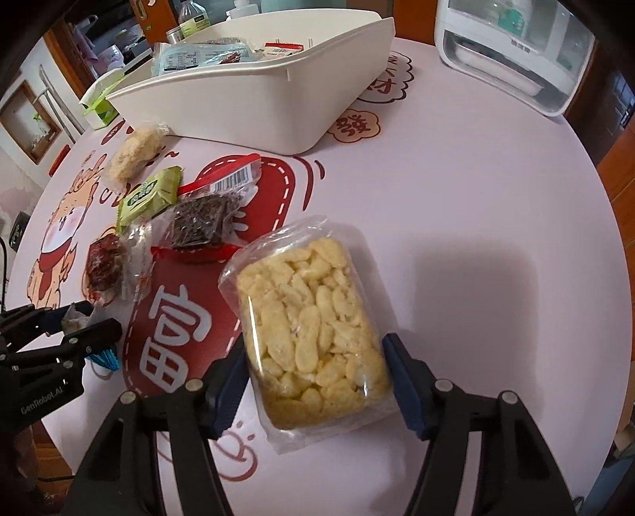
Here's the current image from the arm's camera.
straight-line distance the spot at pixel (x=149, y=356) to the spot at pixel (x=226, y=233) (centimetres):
10
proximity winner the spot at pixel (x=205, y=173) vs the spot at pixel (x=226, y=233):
spot at pixel (x=226, y=233)
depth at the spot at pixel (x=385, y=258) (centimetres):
14
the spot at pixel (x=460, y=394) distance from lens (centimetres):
7
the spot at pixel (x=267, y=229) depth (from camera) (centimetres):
16
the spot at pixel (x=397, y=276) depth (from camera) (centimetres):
14
